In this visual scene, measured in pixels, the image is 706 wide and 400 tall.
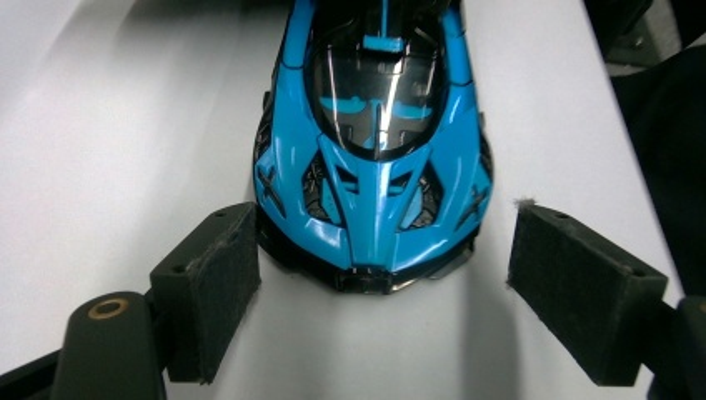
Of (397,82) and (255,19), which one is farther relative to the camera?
(255,19)

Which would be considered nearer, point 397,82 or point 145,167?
point 397,82

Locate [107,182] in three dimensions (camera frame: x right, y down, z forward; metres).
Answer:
(-0.081, -0.006, 0.118)

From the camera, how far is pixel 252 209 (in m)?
0.091

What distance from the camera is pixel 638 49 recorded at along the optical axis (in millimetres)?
1082

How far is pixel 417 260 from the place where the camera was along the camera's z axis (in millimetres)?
89

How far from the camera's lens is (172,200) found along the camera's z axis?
11.7cm

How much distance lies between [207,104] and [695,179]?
26.1 centimetres

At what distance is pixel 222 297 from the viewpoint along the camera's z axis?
0.074 m

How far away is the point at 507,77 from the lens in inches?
5.92

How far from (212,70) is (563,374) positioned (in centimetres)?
15.7

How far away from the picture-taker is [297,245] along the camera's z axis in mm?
89

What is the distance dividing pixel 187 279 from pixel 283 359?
0.159 feet

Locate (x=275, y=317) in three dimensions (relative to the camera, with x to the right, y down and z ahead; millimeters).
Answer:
(-22, 33, 103)

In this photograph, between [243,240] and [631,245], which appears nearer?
[243,240]

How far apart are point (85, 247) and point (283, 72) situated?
0.261ft

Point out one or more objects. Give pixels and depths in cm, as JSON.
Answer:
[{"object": "blue toy car", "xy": [375, 142], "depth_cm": 9.5}]

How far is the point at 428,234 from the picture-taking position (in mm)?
90
